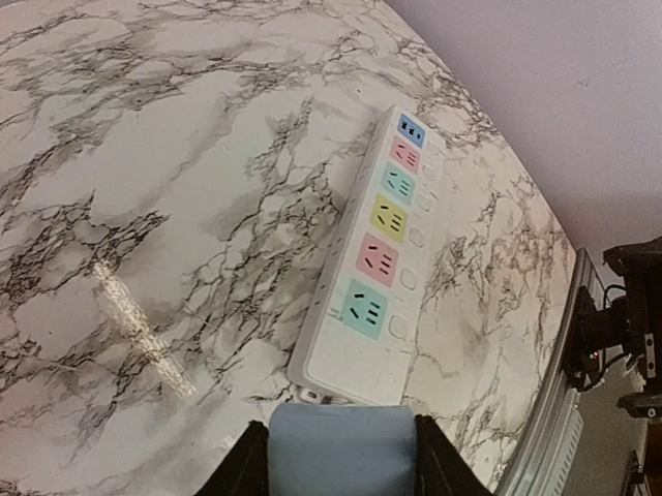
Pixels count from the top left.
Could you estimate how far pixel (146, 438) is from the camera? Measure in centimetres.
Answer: 16.6 cm
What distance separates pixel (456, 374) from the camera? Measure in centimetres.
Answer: 30.2 cm
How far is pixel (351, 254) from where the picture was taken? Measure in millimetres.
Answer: 249 mm
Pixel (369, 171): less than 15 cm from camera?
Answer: no
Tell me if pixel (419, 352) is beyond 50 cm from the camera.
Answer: no
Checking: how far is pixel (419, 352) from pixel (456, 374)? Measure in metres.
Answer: 0.051 m
